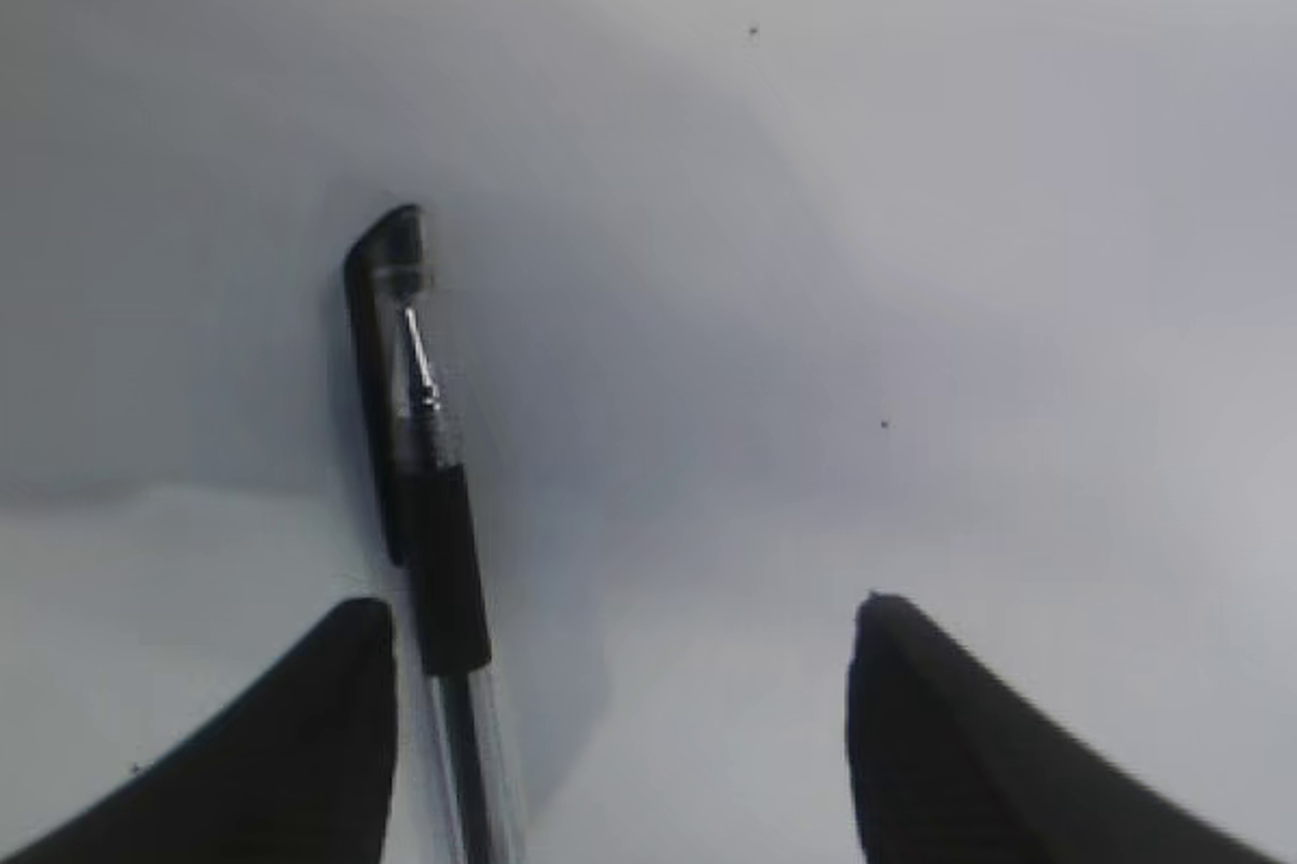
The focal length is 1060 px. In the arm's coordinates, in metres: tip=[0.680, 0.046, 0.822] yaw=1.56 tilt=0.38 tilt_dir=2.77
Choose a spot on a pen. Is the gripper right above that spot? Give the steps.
Pen: at (434, 540)
Going straight down, the gripper lands at: (581, 597)
Gap right in the image: about -0.023 m
Gap up in the image: about 0.011 m
Image right, in the arm's axes = (cos(yaw), sin(yaw)) = (cos(1.56), sin(1.56)) = (0.011, 1.000)
Image up, in the arm's axes = (-sin(yaw), cos(yaw)) = (-1.000, 0.011)
Move = gap right * image right + gap up * image up = -0.023 * (0.011, 1.000) + 0.011 * (-1.000, 0.011) = (-0.011, -0.023) m
Target = tip + move = (0.680, 0.046) + (-0.011, -0.023) = (0.669, 0.023) m
Length of the move = sqrt((-0.011)^2 + (-0.023)^2) = 0.025 m
Lined up (within 0.02 m)? 0.025 >= 0.02, so no
